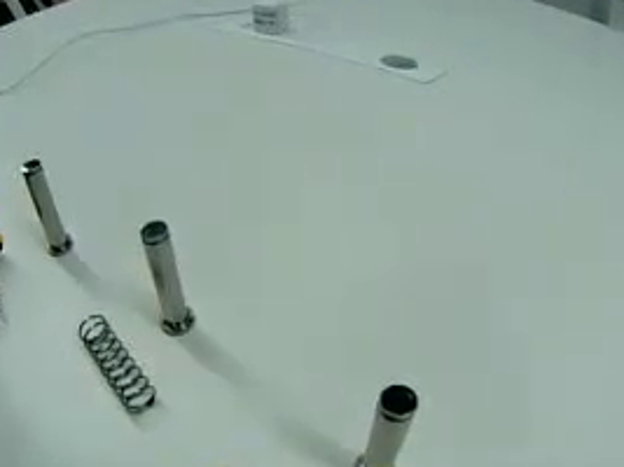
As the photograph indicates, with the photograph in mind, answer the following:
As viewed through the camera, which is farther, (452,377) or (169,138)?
(169,138)

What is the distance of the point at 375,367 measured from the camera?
8.28 inches

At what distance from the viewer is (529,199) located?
31.2 centimetres

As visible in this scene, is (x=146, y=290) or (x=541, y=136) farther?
(x=541, y=136)

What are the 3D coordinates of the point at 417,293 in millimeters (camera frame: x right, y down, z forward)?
(53, 30, 245)

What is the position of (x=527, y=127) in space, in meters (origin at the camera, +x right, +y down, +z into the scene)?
(0.187, -0.093, 0.395)

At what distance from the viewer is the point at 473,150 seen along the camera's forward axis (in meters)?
0.36

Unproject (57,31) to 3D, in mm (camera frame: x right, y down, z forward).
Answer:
(-376, -300, 617)

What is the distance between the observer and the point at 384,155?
34.6cm

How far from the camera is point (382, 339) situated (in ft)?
0.73

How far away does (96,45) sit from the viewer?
55.0 cm

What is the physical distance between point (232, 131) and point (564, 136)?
28.2cm

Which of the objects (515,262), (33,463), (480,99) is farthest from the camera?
(480,99)

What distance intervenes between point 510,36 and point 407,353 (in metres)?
0.57

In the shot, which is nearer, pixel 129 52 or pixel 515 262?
pixel 515 262

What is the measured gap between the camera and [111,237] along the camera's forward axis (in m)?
0.27

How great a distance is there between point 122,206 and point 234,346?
0.13 meters

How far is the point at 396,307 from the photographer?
0.24 metres

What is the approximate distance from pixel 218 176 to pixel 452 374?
0.20m

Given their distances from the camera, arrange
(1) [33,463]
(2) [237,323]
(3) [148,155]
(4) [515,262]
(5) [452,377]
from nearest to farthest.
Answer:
(1) [33,463], (5) [452,377], (2) [237,323], (4) [515,262], (3) [148,155]

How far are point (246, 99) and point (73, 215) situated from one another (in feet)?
0.62

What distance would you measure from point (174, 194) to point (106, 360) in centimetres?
13.1

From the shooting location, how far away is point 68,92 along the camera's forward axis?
0.44 m
